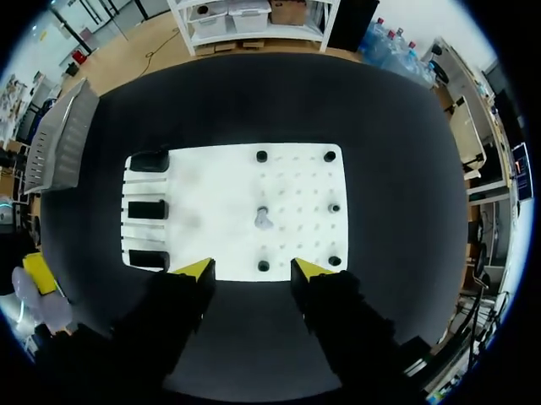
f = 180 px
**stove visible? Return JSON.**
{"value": false}

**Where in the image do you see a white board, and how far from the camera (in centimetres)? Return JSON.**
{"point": [211, 193], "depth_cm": 20}

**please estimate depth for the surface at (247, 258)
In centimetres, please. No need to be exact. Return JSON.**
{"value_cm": 19}

